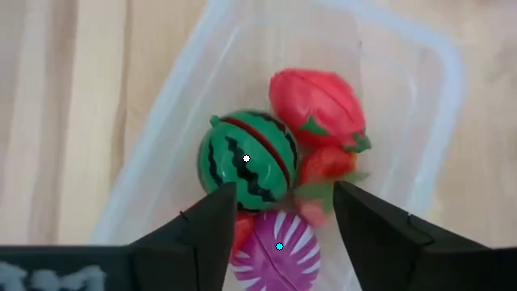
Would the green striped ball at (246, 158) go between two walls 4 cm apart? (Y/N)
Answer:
N
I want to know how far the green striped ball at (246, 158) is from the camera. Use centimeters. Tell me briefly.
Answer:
About 13.6 cm from the camera.
